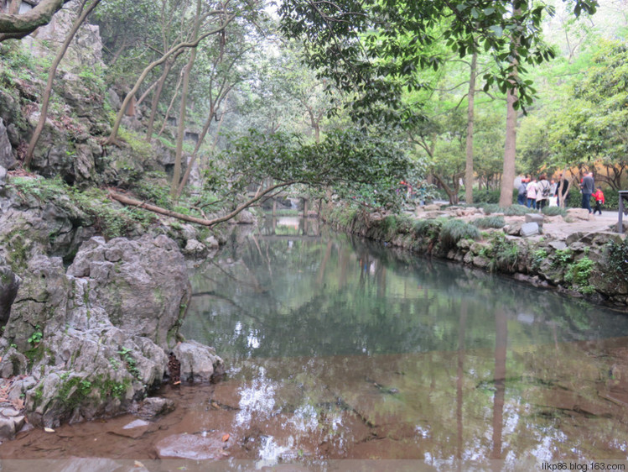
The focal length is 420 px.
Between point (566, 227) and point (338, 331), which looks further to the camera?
point (566, 227)

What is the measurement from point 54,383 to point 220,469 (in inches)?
61.7

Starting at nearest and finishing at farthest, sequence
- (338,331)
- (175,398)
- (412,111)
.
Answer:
(175,398) < (412,111) < (338,331)

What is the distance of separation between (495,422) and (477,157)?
2374 cm

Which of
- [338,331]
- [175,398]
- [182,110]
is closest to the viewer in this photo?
[175,398]

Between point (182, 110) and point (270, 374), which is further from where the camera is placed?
point (182, 110)

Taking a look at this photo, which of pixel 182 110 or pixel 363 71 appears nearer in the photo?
pixel 363 71

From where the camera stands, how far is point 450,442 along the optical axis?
3671 mm

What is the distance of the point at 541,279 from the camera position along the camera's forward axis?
10948 millimetres

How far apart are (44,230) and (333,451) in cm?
580

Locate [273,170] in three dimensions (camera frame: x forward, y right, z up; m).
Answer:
(9.88, -0.94, 1.54)

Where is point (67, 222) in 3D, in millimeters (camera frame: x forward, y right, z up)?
(9286, -5409, 303)

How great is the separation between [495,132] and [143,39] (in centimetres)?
1986

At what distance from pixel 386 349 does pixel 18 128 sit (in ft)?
32.5

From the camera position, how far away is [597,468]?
10.9 ft

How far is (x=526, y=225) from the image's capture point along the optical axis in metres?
12.5

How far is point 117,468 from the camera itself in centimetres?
302

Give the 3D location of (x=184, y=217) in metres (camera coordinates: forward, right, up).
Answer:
(11.24, -3.43, 0.50)

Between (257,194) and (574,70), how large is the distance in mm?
18215

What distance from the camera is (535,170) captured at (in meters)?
26.5

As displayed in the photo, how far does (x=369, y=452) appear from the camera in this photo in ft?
11.4

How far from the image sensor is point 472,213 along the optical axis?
1704cm

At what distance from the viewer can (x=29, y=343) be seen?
3.99m
